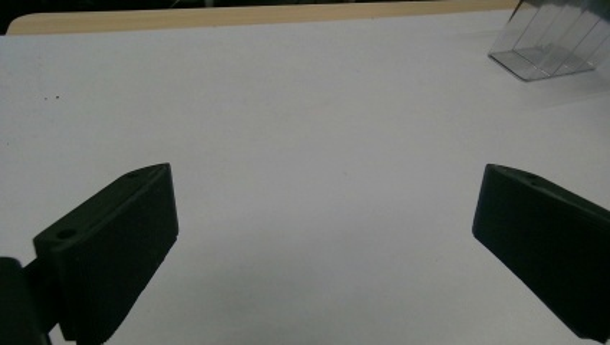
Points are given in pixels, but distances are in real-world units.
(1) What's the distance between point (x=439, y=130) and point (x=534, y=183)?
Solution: 7.9 inches
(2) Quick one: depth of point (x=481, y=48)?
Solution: 15.1 inches
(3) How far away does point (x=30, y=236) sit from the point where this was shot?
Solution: 6.4 inches
